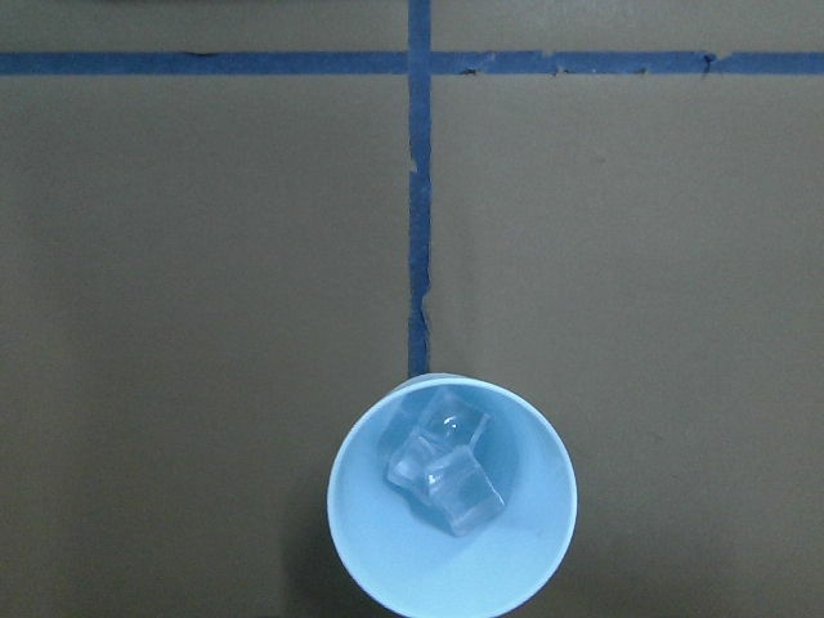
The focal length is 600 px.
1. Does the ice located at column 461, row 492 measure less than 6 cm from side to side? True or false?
True.
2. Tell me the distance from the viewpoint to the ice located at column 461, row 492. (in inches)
10.0 in.
